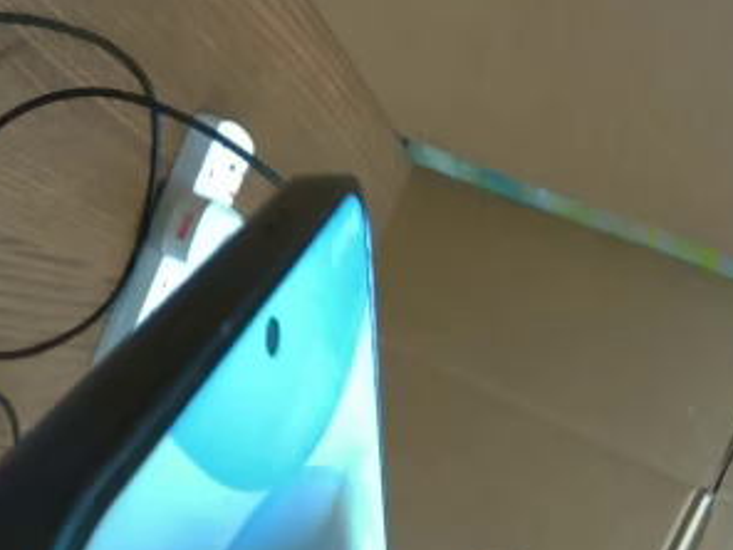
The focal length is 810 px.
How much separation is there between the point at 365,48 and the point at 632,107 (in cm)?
22.6

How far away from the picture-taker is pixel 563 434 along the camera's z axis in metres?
0.903

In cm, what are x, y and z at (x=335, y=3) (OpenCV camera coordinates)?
(-2.6, -20.9, 64.2)

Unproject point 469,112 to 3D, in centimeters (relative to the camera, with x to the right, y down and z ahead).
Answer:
(9.1, -14.6, 75.8)

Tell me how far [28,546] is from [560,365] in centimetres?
90.4

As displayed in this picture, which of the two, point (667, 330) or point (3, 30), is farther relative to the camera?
point (667, 330)

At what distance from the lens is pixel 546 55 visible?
589mm

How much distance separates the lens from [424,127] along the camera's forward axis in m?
0.846

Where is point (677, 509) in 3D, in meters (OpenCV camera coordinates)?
(0.326, 0.248, 0.862)

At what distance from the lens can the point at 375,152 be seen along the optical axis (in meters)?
0.877

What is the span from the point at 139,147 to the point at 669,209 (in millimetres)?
490

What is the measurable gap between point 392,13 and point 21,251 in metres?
0.325

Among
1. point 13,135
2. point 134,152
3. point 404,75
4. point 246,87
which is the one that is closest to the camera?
point 13,135

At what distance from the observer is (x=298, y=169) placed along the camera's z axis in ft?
2.427

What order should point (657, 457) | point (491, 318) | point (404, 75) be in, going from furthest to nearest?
point (491, 318) → point (657, 457) → point (404, 75)

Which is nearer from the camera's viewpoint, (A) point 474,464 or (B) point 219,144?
(B) point 219,144

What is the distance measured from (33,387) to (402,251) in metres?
0.548

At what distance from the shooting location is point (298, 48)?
2.173 ft

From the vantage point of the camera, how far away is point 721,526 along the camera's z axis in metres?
0.849

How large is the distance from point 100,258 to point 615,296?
1.959 ft

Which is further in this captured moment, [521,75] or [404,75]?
[404,75]

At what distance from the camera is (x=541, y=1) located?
0.521 meters

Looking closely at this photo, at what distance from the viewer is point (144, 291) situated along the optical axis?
555 millimetres
